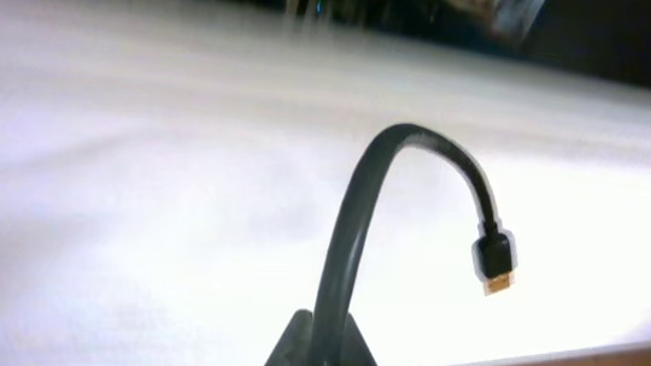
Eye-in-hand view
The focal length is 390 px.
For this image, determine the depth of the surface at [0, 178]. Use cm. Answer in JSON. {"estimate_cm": 20.0}
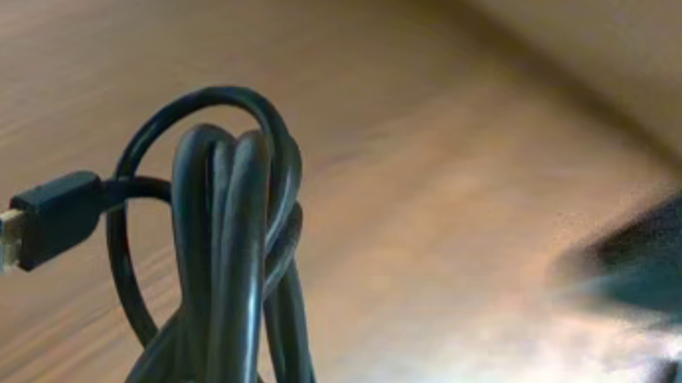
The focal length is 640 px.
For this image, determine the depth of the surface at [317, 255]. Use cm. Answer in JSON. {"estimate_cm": 50.8}
